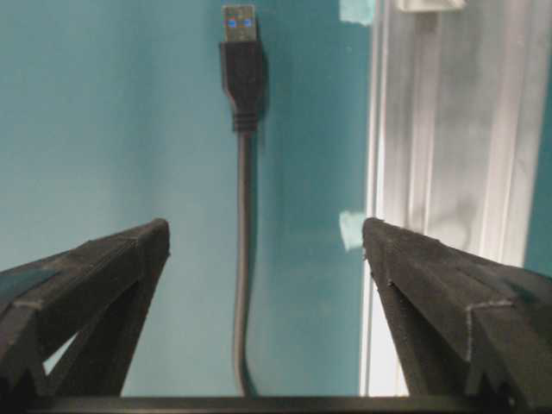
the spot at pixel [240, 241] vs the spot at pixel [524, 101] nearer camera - the spot at pixel [524, 101]
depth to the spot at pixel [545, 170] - 23.4 cm
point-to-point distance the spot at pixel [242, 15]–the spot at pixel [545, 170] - 13.9 cm
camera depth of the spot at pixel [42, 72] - 21.9 cm
